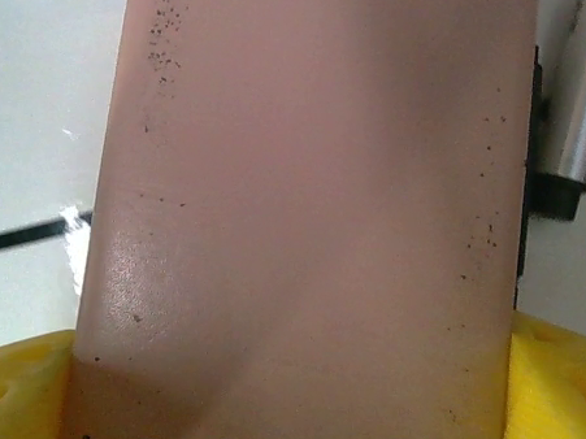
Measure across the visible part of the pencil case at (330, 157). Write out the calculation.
Physical size ≈ 6.3 cm
Edge pixels: (106, 139), (524, 173)
Size in pixels = √((524 − 106)² + (173 − 139)²) = 419 px
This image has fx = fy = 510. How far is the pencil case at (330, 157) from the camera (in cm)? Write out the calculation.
Distance from the camera = focal length × physical size / size in pixels = 510 × 6.3 / 419 = 7.7 cm
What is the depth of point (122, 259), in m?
0.074
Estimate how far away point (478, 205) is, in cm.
7.4
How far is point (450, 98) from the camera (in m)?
0.077
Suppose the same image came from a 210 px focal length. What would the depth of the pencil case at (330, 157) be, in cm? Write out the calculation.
Distance from the camera = focal length × physical size / size in pixels = 210 × 6.3 / 419 = 3.2 cm
